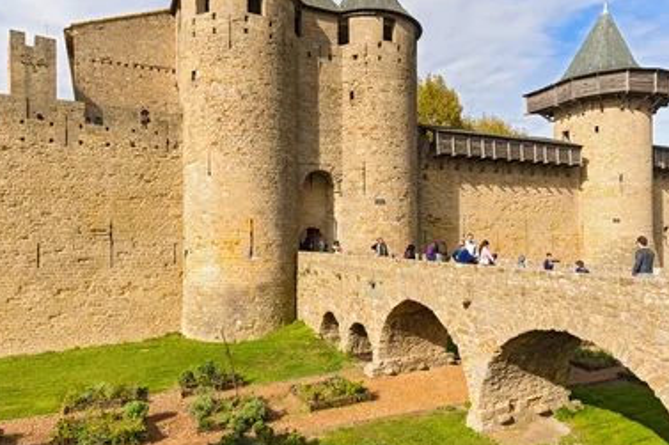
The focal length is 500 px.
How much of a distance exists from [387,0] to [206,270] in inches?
469

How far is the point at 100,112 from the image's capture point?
17617 millimetres

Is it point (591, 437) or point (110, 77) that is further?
point (110, 77)

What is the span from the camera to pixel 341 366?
1413 centimetres

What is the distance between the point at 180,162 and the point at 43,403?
858cm

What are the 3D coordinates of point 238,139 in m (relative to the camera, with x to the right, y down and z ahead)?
(-3.10, -2.76, 16.45)

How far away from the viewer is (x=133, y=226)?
17.3 meters

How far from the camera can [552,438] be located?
9711 millimetres

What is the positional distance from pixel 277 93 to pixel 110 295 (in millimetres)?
8584

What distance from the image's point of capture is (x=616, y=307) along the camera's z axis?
713 centimetres

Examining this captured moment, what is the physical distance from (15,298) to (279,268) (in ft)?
25.8

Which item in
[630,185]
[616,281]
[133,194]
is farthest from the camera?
[630,185]

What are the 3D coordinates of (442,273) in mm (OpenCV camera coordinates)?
(2367, 1099, 10809)

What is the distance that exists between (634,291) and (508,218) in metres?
15.3

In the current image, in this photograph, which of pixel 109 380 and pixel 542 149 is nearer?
pixel 109 380

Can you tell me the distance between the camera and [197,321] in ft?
55.3

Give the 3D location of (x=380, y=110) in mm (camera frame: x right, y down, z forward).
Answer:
(1737, -4195, 18366)

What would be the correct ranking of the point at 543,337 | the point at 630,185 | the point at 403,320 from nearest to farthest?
the point at 543,337
the point at 403,320
the point at 630,185

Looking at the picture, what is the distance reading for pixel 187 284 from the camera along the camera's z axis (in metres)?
17.3

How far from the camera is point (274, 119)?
16755mm

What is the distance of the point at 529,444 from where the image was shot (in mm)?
9506

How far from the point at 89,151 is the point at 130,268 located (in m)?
4.04

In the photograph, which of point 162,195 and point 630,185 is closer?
point 162,195
